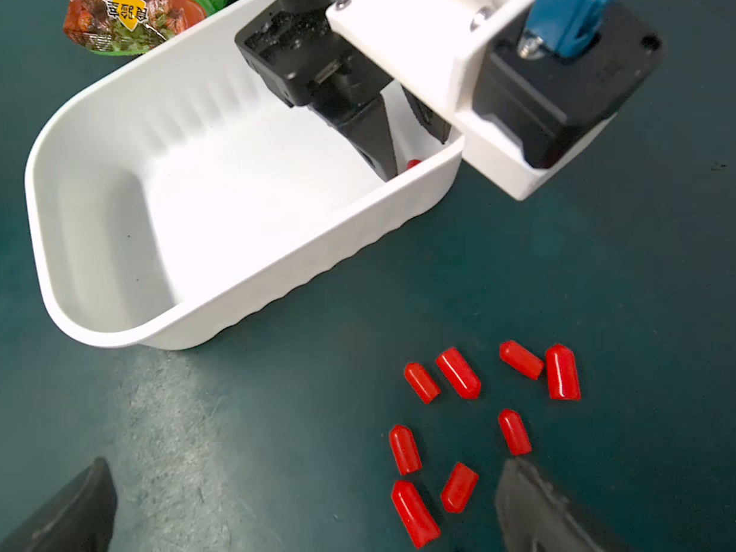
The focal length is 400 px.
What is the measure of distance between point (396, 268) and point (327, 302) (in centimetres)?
4.6

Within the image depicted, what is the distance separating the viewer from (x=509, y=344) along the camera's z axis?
0.751ft

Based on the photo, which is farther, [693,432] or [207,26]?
[207,26]

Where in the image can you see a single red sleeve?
[413,164]

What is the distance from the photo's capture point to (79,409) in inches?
8.80

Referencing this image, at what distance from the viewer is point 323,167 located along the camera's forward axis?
27.8cm

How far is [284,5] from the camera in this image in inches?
6.12

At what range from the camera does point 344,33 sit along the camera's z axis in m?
0.143

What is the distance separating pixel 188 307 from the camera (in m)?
0.177

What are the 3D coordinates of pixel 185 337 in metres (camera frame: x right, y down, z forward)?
(-0.098, 0.030, 0.203)

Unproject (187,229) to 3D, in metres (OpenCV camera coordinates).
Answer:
(-0.127, -0.030, 0.264)

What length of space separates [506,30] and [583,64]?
0.021 m

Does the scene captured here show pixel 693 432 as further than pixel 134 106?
No

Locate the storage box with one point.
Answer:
(275,284)

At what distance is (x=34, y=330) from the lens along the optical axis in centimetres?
24.3

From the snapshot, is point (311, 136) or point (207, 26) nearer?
point (207, 26)

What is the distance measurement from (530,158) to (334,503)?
172 mm

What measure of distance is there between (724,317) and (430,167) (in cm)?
16.6

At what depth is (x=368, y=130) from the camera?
0.205m
